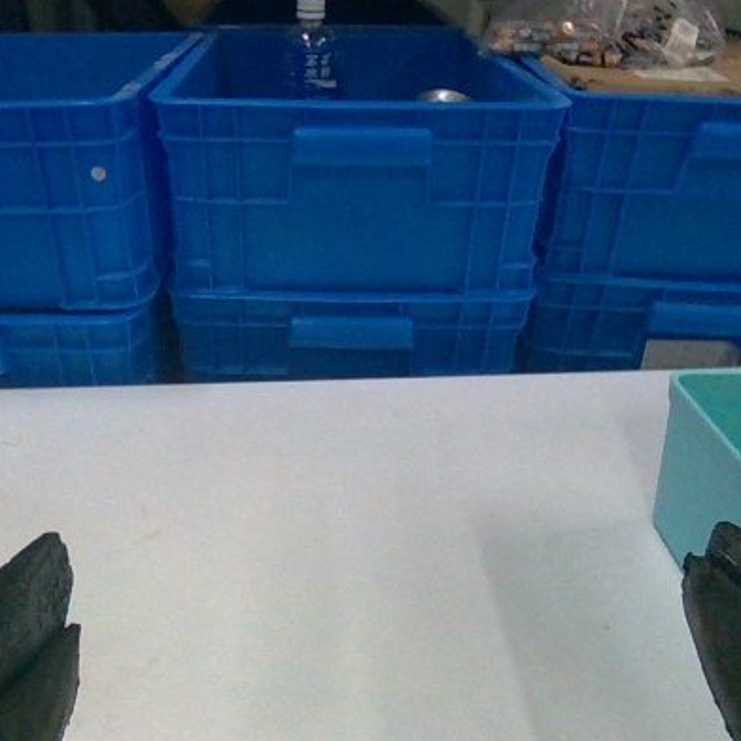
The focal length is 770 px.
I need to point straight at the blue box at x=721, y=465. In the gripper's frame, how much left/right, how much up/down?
Right 19 cm / down 16 cm.

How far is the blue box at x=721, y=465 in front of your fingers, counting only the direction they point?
23 cm.

